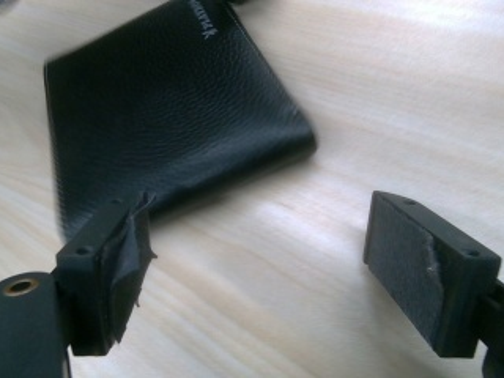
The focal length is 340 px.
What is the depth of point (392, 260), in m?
0.082
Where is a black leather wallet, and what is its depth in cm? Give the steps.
Pixel: (178, 122)
Edge pixels: (54, 154), (268, 66)
Span in pixels = sqrt((268 - 54)**2 + (154 - 66)**2) = 231 px
Physical span ~ 10.2 cm
Distance from the camera = focal length * physical span / span in pixels = 340 * 10.2 / 231 = 15.0 cm
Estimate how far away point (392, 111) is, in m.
0.128
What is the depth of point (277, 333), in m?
0.110
